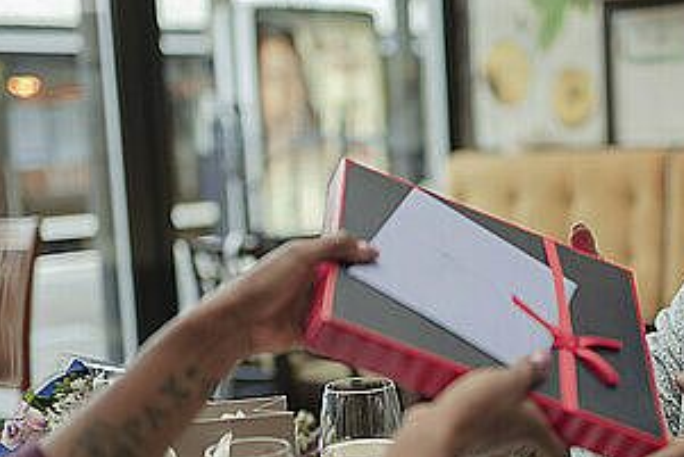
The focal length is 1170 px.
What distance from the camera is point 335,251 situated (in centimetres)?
110

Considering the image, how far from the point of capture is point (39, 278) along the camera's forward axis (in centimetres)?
426

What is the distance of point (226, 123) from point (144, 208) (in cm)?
55

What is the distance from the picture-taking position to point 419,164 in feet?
17.3

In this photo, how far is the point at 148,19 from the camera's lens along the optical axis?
14.0 feet

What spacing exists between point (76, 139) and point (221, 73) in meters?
0.65

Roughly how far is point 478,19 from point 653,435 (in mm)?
4208

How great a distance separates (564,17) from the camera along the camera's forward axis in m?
4.71

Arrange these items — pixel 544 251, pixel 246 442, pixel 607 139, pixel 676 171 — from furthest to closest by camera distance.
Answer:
pixel 607 139 → pixel 676 171 → pixel 544 251 → pixel 246 442

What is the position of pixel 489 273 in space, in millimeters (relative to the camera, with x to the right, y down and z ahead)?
(147, 45, 1156)

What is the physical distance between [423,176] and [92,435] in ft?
14.2

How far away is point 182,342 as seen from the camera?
1.11m

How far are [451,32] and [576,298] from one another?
4107 millimetres

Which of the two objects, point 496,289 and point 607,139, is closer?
point 496,289

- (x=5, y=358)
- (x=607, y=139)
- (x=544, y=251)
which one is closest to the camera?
(x=544, y=251)

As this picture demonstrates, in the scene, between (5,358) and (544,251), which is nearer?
(544,251)

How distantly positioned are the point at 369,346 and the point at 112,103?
340 cm

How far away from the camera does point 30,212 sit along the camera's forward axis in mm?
4205

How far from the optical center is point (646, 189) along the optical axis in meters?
3.97

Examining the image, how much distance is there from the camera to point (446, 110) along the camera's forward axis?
5205 millimetres

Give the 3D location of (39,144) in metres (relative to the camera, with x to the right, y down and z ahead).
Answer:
(-1.05, -0.29, 4.21)

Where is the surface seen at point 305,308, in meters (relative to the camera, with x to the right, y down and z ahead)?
(-0.04, 0.08, 1.18)

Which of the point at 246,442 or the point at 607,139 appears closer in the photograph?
the point at 246,442
